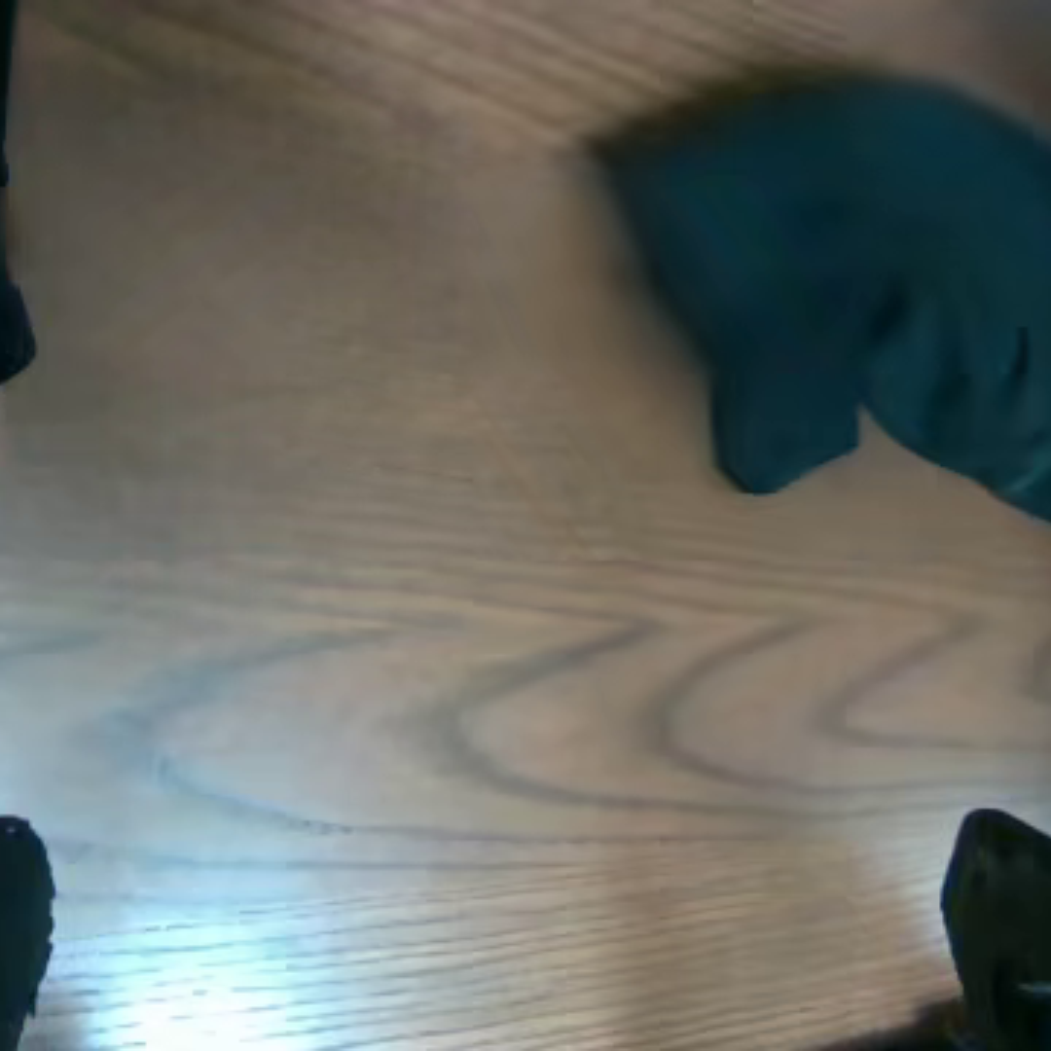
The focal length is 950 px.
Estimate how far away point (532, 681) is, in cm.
37.1
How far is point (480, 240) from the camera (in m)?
0.356
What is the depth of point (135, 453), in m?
0.309
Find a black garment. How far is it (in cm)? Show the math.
Location: (912, 272)
Opposite edges: (965, 475), (1012, 122)
Apparent span = √((1012 − 965)² + (475 − 122)²) = 356 px
True span ≈ 16.6 cm
Distance from the camera = focal length × true span / apparent span = 950 × 16.6 / 356 = 44.3 cm
